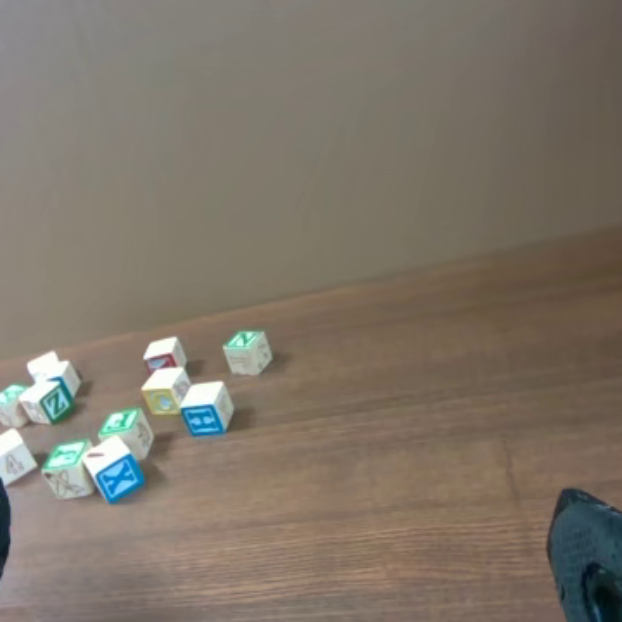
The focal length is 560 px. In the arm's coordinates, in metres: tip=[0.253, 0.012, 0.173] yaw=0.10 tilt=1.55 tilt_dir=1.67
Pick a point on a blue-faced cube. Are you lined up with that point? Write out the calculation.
Blue-faced cube: at (206, 405)
Spot straight below the gripper: below the picture
Error right in the picture ~ -0.103 m
Error up in the picture ~ 0.293 m
Picture right, in the arm's axes = (cos(yaw), sin(yaw)) = (cos(0.10), sin(0.10)) = (0.995, 0.100)
Picture up, in the arm's axes = (-sin(yaw), cos(yaw)) = (-0.100, 0.995)
Move = error right * picture right + error up * picture up = -0.103 * (0.995, 0.100) + 0.293 * (-0.100, 0.995) = (-0.132, 0.281) m
Target = tip + move = (0.253, 0.012) + (-0.132, 0.281) = (0.121, 0.293) m
Distance to move = sqrt((-0.132)**2 + 0.281**2) = 0.310 m
Lined up (within 0.02 m)? 0.310 >= 0.02, so no
